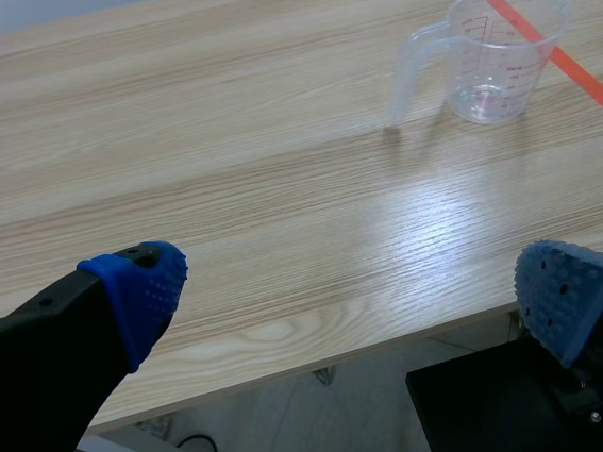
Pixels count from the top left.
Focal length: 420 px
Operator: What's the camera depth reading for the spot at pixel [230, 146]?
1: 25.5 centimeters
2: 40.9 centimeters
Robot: 2
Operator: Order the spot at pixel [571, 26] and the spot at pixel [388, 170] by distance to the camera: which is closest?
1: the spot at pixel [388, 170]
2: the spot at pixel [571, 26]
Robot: 1
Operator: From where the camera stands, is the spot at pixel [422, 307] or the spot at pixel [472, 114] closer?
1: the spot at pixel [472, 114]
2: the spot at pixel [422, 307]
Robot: 2
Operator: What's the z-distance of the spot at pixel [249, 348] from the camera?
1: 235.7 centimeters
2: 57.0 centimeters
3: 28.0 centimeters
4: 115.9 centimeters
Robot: 3
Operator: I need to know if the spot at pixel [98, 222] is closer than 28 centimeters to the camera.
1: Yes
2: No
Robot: 2
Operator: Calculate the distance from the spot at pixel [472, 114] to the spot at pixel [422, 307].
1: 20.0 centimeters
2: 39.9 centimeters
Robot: 1
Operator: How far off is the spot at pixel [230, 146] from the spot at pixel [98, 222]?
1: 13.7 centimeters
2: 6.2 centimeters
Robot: 1
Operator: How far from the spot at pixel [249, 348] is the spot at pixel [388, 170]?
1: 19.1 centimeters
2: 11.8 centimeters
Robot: 1
